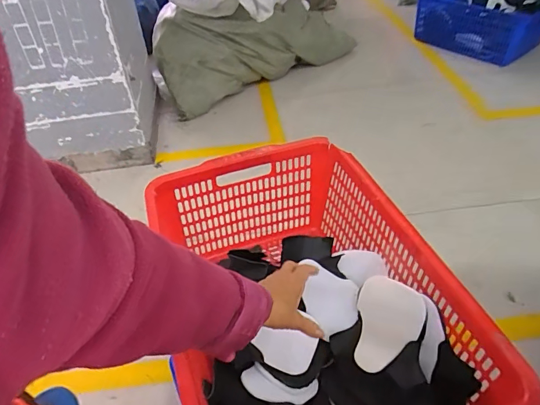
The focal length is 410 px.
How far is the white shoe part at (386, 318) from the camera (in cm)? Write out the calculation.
Edge pixels: (374, 275), (374, 373)
Actual size ≈ 14.9 cm
Apparent size = 373 - 275 = 98 px
Distance from the camera = focal length · actual size / apparent size = 410 · 14.9 / 98 = 62.3 cm
